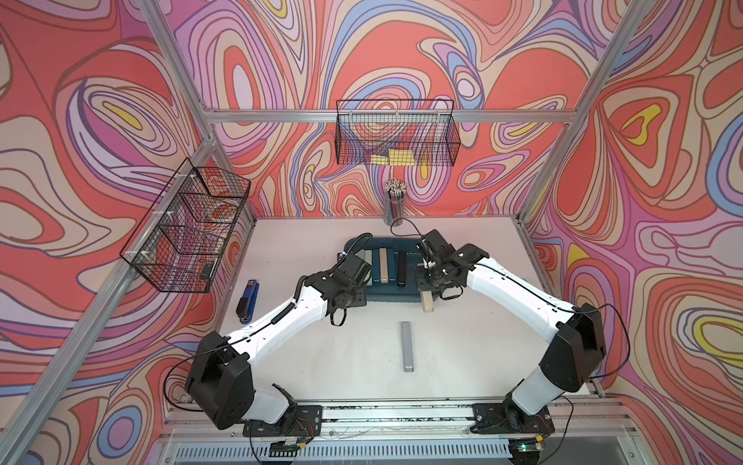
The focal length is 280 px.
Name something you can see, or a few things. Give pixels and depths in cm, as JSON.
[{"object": "grey bar", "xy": [408, 353], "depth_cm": 84.3}, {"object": "aluminium front rail", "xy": [353, 433], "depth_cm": 73.9}, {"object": "clear cup of pencils", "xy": [395, 201], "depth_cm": 109.3}]
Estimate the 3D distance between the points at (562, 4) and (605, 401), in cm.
106.2
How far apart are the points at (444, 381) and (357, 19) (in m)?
1.018
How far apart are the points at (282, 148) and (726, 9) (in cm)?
110.9
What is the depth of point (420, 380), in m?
0.825
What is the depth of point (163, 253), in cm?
70.9
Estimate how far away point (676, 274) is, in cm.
61.8
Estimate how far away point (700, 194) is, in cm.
57.5
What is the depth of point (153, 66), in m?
0.725
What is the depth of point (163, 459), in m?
0.698
